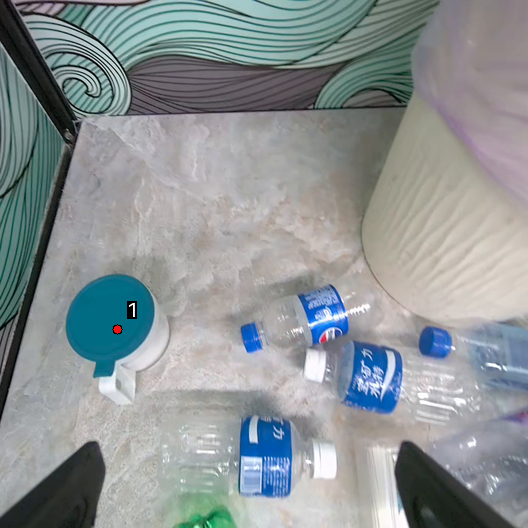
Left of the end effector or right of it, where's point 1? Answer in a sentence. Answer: Measured against the claw, point 1 lies left.
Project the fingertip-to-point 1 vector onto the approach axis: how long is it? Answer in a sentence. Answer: The forward distance from the fingertips along the approach axis to point 1 is 18.3 cm.
